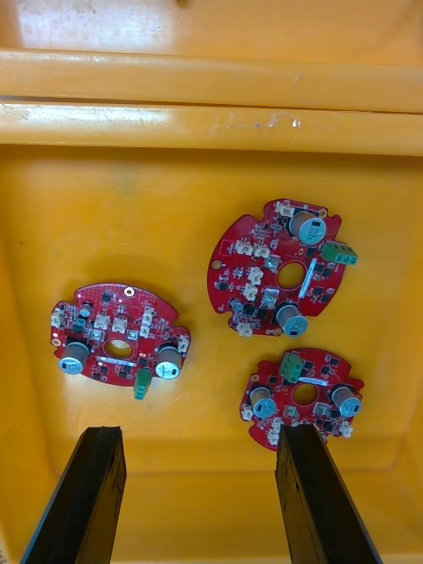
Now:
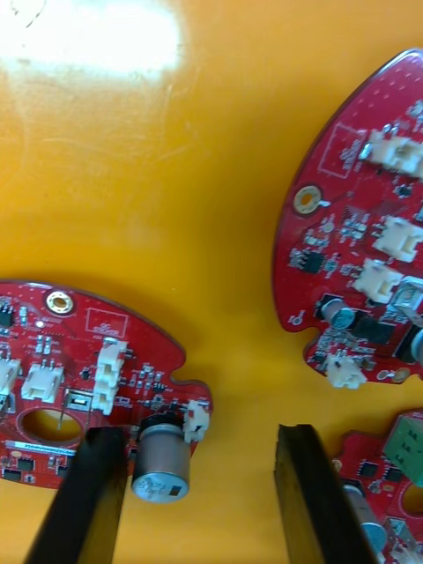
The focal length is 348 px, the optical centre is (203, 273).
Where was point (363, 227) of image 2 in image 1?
[241, 272]
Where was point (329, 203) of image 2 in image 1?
[225, 264]
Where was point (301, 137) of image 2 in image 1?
[218, 236]
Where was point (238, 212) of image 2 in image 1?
[196, 265]
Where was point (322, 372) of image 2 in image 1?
[237, 330]
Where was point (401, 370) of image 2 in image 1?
[277, 329]
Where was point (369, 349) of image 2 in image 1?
[258, 320]
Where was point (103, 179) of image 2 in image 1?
[141, 256]
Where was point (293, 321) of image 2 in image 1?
[219, 309]
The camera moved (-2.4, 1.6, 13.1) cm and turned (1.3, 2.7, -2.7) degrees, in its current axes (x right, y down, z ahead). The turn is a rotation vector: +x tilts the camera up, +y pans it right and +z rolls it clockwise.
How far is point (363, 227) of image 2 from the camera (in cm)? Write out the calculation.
Match in image 1: (241, 272)
Lens distortion: small
Corrected for the turn = (241, 272) rotated by (-1.3, -2.7, 2.7) degrees = (224, 281)
Shift in x = 224 - 363 = -139 px
Pixels from centre = 224 - 203 = 21 px
Depth = (focal length * move right - pixels from centre * move ahead) / shift = (348 * (-2.4) - 21 * 13.1) / (-139) = (-835.2 - 275.1) / (-139) = -1110.3 / (-139) = 8.0 cm
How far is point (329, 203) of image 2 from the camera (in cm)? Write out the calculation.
Match in image 1: (225, 264)
Lens distortion: small
Corrected for the turn = (225, 264) rotated by (-1.3, -2.7, 2.7) degrees = (209, 273)
Shift in x = 209 - 329 = -120 px
Pixels from centre = 209 - 203 = 6 px
Depth = (focal length * move right - pixels from centre * move ahead) / shift = (348 * (-2.4) - 6 * 13.1) / (-120) = (-835.2 - 78.6) / (-120) = -913.8 / (-120) = 7.6 cm
